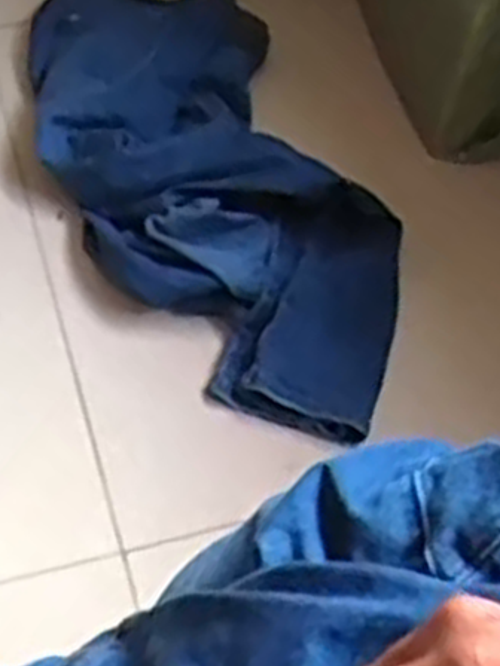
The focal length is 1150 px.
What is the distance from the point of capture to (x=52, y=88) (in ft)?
4.782

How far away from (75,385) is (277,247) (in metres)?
0.263

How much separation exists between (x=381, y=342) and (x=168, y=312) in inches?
9.14

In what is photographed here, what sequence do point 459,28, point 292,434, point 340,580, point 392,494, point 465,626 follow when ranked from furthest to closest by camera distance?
point 459,28 → point 292,434 → point 392,494 → point 340,580 → point 465,626

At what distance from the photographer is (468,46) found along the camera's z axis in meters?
1.371

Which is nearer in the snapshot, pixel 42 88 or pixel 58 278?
pixel 58 278

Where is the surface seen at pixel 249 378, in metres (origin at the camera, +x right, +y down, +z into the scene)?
(-0.001, 0.045, 1.187)

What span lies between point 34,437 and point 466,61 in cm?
67.9

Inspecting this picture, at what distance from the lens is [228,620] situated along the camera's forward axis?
16.93 inches

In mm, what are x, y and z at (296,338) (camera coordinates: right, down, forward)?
(48, 4, 1208)

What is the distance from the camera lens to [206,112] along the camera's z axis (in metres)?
1.448

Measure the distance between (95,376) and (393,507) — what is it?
0.772 m

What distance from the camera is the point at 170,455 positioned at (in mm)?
1166

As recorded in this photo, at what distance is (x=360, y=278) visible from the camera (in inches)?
50.85

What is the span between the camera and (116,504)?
1125mm

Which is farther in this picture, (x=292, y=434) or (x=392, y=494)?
(x=292, y=434)

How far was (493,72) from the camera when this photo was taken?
139.3 centimetres

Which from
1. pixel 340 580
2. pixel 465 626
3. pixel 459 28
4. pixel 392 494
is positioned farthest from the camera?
pixel 459 28

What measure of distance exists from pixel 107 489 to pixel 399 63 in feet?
2.365

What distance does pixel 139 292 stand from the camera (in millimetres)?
1220

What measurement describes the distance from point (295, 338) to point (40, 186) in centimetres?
39.6

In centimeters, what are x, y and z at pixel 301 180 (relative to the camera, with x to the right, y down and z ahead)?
(5.8, -17.2, 129.6)
